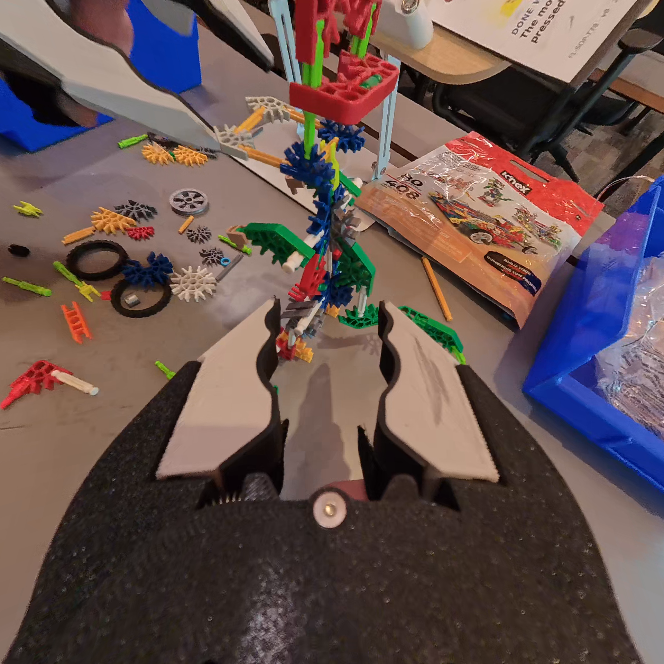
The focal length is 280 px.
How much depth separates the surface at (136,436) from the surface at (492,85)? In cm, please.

The depth offset of the surface at (492,85) relative to the surface at (136,436) is 99.2 centimeters.

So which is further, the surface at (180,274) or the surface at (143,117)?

Between the surface at (143,117) and the surface at (180,274), the one that lies farther from the camera is the surface at (180,274).

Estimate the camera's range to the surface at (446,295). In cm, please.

The surface at (446,295) is at a depth of 30.6 centimeters.

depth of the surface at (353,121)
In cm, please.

The camera is separated from the surface at (353,121) by 9.2 centimeters.

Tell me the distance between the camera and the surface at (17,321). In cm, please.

Relative to the camera, the surface at (17,321) sits at a depth of 21.8 centimeters.

